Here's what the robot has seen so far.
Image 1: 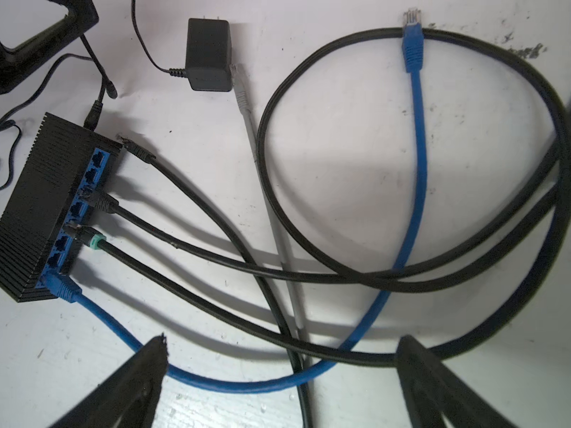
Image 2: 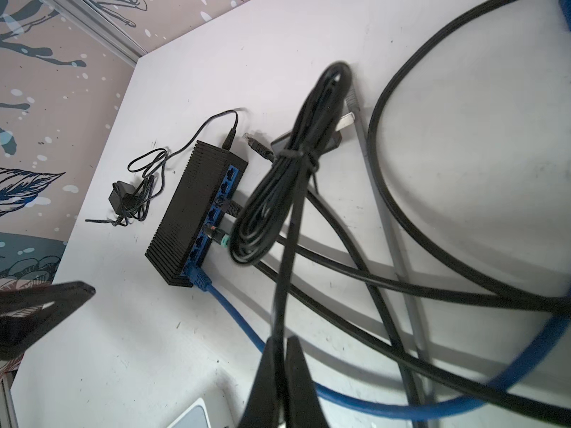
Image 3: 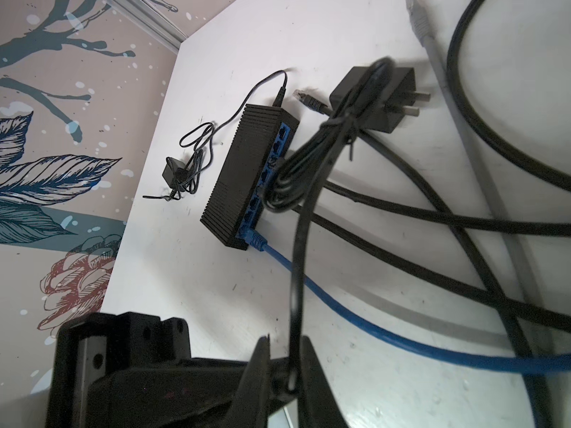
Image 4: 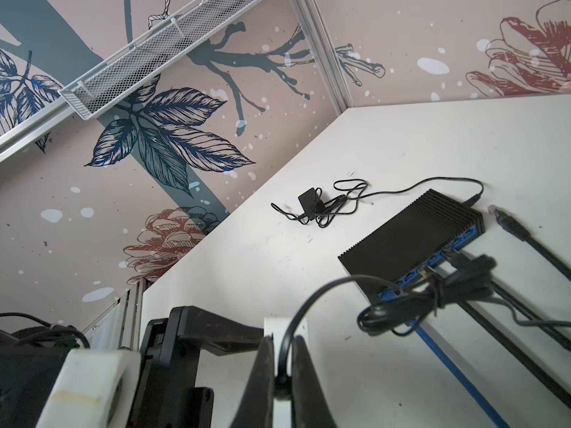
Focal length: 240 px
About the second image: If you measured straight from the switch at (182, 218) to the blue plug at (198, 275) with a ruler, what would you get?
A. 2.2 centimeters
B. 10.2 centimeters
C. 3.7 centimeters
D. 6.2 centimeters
D.
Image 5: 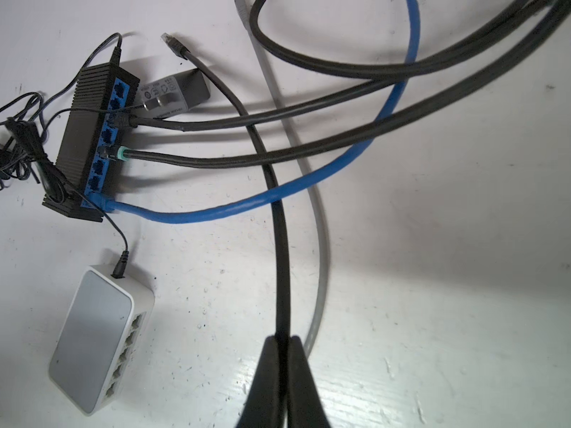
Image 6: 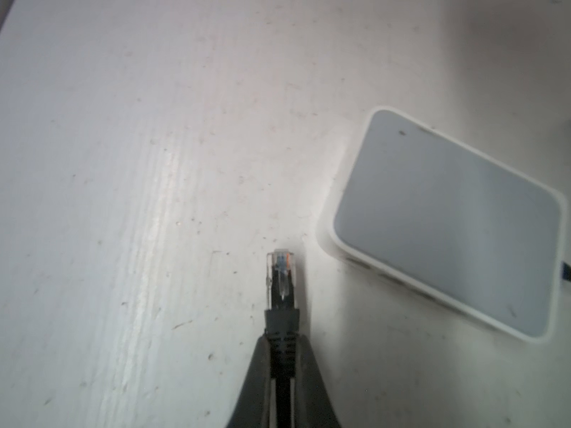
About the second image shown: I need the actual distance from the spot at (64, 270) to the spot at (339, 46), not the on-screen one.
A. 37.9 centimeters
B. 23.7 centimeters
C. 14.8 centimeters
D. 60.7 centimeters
D.
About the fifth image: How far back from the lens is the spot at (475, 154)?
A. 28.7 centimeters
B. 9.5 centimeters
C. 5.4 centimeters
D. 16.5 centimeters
D.
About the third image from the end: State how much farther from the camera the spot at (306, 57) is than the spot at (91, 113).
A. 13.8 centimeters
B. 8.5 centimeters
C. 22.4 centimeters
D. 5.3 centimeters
C.
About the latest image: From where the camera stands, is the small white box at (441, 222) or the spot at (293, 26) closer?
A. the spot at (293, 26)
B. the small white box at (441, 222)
B.
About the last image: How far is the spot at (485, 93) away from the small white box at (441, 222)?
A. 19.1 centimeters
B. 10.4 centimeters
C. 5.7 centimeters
B.
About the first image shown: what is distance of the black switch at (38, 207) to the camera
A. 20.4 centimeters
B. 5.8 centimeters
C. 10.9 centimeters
A.
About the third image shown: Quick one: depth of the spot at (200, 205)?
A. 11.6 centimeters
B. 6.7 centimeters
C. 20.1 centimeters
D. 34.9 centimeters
D.
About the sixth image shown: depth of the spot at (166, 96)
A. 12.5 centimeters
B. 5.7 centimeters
A.
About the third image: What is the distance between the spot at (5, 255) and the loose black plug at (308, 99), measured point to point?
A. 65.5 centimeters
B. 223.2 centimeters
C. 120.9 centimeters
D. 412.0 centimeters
A.
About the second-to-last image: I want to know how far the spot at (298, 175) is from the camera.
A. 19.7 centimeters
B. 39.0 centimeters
A.
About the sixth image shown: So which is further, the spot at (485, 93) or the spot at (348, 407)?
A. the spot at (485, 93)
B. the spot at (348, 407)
A.
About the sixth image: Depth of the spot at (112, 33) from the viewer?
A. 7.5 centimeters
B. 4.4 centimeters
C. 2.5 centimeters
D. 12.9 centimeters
D.
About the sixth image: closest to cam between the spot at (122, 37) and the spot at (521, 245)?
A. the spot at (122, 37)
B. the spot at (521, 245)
B.
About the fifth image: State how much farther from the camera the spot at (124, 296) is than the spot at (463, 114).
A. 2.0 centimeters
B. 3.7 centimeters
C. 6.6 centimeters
B.
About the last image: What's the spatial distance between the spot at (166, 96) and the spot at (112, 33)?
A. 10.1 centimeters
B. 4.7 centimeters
B.
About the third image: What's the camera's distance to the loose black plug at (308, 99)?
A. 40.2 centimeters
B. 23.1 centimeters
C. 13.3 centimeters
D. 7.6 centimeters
B.
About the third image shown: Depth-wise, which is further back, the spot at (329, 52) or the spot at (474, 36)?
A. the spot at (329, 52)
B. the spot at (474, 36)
A.
